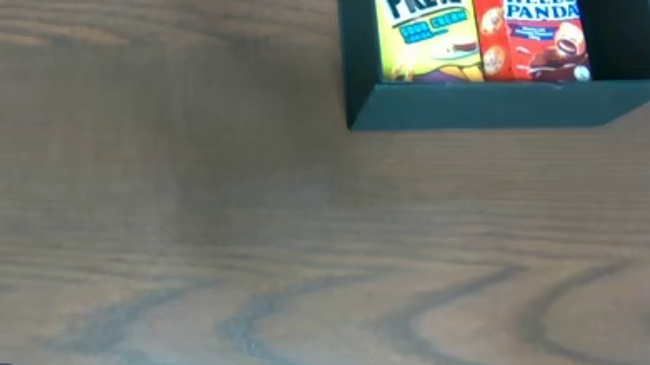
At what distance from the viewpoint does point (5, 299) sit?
34.0cm

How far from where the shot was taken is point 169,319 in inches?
13.92

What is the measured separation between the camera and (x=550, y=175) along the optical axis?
427 mm

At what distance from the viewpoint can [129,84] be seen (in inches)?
15.47

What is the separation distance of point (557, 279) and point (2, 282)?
38.9cm

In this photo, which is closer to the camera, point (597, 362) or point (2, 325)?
point (2, 325)

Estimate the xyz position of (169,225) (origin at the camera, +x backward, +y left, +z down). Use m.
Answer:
(-0.370, 0.110, 0.030)

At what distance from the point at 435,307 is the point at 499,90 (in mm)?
152

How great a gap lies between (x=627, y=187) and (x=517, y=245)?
0.103m

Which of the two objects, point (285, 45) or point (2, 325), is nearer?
point (2, 325)

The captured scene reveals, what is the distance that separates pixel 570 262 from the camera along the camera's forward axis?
1.347ft

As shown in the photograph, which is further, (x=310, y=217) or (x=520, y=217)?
(x=520, y=217)

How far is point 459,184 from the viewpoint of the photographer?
413 mm

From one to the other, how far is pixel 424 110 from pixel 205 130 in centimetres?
15.5

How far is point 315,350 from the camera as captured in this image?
0.364 metres

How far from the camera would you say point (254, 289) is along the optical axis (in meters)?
0.368

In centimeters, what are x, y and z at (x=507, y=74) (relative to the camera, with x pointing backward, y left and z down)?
(-39.4, -12.6, -7.5)

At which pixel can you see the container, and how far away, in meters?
[504, 104], 0.380 meters
